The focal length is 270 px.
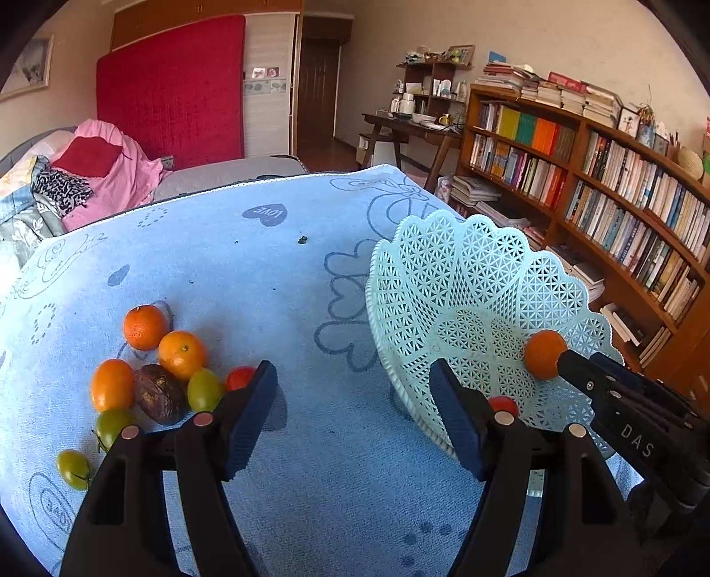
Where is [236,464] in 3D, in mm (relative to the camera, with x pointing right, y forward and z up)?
(-34, 63, -50)

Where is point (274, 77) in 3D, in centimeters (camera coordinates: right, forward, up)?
(-88.9, 232.8, 248.1)

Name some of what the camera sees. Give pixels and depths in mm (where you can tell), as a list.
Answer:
- red tomato [240, 377]
- pale green lattice basket [471, 266]: 224 mm
- dark brown fruit [160, 393]: 125 mm
- blue cloth [275, 275]: 256 mm

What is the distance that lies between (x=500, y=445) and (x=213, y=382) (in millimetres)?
150

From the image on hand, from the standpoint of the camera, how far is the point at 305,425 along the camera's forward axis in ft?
0.501

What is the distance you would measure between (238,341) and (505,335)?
0.217 m

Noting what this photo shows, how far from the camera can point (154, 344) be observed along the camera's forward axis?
170 millimetres

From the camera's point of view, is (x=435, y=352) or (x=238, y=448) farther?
(x=435, y=352)

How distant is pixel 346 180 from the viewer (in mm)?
470

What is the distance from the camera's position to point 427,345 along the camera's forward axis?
0.183 m

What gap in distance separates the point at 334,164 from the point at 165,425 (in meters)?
3.531

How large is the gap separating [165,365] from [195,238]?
0.209 m

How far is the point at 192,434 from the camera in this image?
0.206ft

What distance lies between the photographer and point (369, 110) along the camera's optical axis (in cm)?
314.6

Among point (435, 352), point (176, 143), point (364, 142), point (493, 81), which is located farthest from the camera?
point (364, 142)

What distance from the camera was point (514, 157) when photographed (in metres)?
1.193

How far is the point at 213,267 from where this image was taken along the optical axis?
258mm

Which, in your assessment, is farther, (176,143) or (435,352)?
(176,143)
